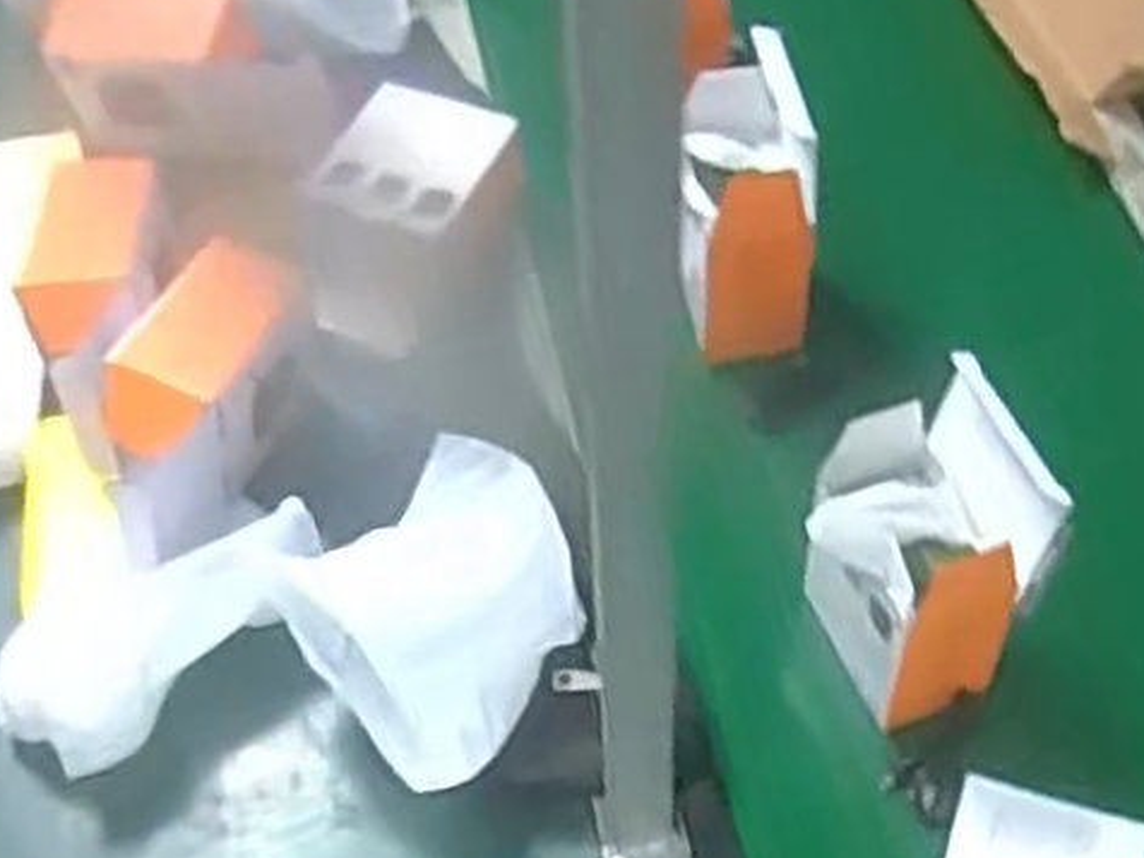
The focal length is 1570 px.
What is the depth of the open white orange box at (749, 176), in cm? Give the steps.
Opposite edges: (753, 28), (753, 365)
True size: about 19.9 cm
Apparent size = 365 - 28 = 337 px
Distance from the camera = focal length * true size / apparent size = 1570 * 19.9 / 337 = 92.7 cm
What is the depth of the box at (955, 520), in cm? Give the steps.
Opposite edges: (843, 431), (998, 668)
True size: about 14.3 cm
Apparent size = sqrt((998 - 843)^2 + (668 - 431)^2) = 283 px
Distance from the camera = focal length * true size / apparent size = 1570 * 14.3 / 283 = 79.3 cm
